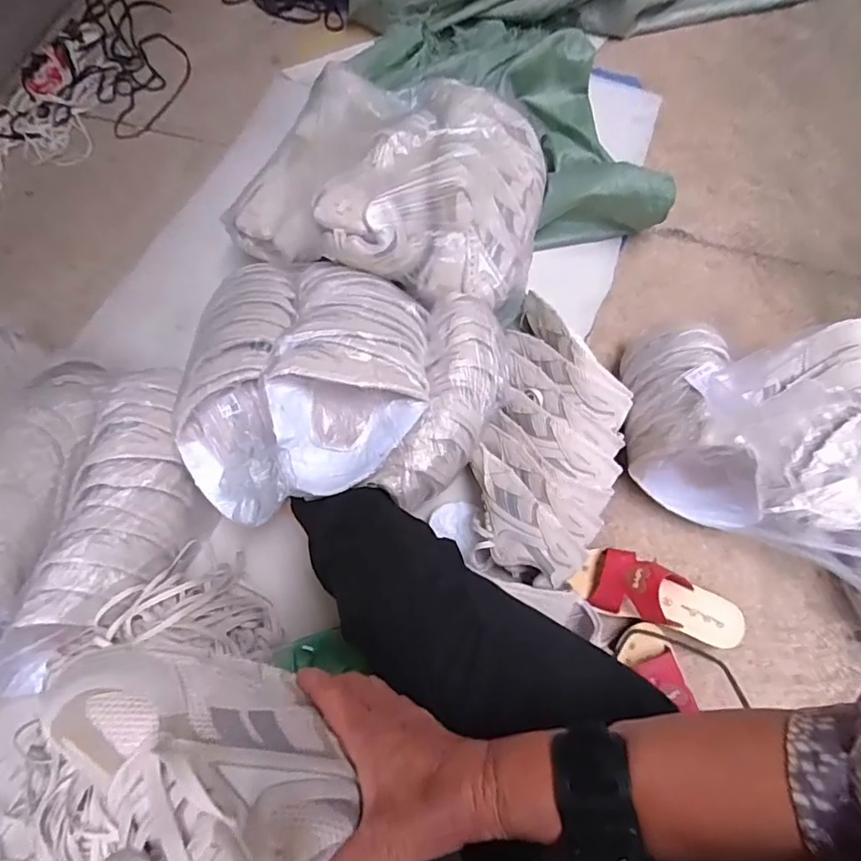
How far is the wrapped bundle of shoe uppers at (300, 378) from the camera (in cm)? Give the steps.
Opposite edges: (263, 263), (263, 524)
Real size ≈ 33.5 cm
Apparent size = 524 - 263 = 261 px
Focal length ≈ 540 px
Distance from the camera = focal length × real size / apparent size = 540 × 33.5 / 261 = 69.3 cm
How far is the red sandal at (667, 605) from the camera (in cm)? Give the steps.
Opposite edges: (570, 580), (745, 632)
Real size ≈ 24.0 cm
Apparent size = √((745 - 570)² + (632 - 580)²) = 183 px
Distance from the camera = focal length × real size / apparent size = 540 × 24.0 / 183 = 70.8 cm
